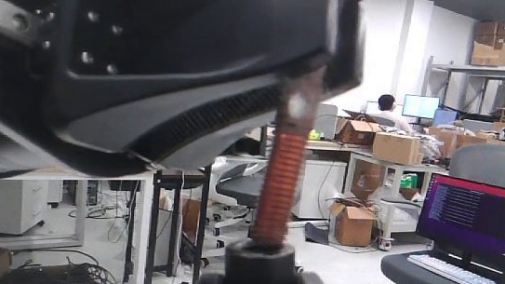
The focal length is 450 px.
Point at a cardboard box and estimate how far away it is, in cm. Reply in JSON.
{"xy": [357, 132], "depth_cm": 368.9}
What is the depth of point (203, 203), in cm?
225.5
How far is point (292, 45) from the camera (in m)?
0.106
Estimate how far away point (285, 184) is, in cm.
11.0
